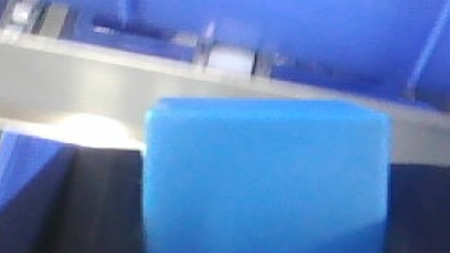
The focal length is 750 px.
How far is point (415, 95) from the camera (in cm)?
36.4
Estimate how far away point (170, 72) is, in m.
0.35
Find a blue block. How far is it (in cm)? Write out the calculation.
Pixel: (267, 191)
Endpoints: (146, 229), (381, 232)
Size in pixels = sqrt((381 - 146)**2 + (232 - 229)**2) = 235 px
Physical size ~ 3.2 cm
Depth = focal length * physical size / size in pixels = 750 * 3.2 / 235 = 10.2 cm
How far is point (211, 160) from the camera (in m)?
0.10
